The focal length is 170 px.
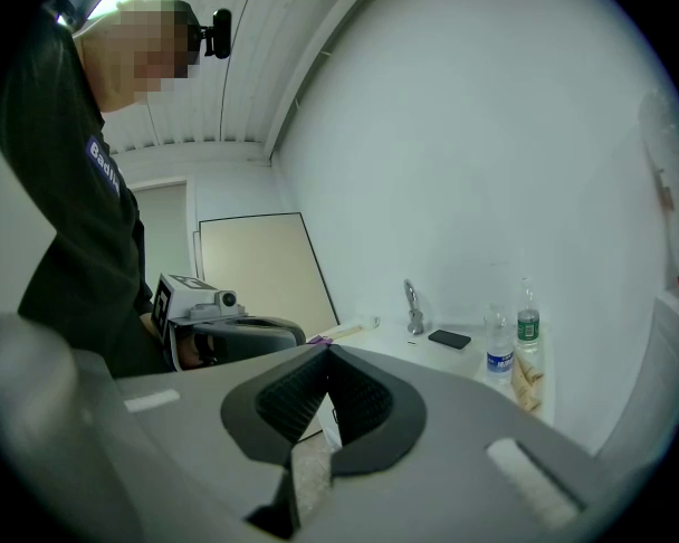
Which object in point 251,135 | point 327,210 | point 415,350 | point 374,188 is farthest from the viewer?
point 251,135

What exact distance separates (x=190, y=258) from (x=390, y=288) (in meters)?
1.602

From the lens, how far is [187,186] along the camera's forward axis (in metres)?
1.233

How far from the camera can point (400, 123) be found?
1.915ft

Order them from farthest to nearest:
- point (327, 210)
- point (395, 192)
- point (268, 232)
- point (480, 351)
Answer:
1. point (268, 232)
2. point (327, 210)
3. point (395, 192)
4. point (480, 351)

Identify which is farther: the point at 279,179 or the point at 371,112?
the point at 279,179

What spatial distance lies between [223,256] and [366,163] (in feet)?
3.706

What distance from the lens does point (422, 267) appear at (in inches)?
27.43

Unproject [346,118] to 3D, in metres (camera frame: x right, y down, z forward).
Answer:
(0.051, -0.932, 0.808)

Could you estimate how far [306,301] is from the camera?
1.281m

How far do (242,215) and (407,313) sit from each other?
162.5cm

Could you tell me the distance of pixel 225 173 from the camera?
144.4 cm

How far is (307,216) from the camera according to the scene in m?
1.386

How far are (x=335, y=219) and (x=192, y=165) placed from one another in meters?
1.772

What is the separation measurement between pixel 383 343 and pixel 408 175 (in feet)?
2.554

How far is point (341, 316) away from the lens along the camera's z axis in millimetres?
1300

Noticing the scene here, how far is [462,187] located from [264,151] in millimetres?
2071

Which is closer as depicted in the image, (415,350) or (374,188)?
(415,350)

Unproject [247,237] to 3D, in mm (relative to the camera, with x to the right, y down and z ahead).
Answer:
(-719, -261, 1197)

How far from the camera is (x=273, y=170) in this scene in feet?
5.629

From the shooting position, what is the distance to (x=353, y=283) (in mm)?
1099

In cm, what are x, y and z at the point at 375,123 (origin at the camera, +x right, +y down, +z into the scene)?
(19.2, -75.3, 67.6)

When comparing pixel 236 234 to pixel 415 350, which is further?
pixel 236 234
